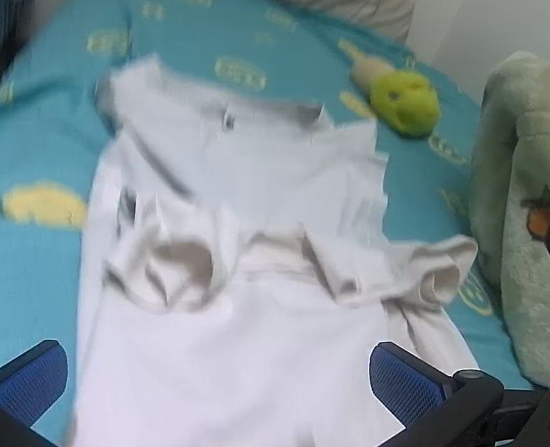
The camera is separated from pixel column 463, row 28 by 1370 mm.
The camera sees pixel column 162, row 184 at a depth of 347 mm.
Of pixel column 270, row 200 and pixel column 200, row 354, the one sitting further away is pixel column 270, row 200.
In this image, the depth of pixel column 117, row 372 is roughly 217 mm.
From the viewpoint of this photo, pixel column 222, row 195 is 366 mm away.
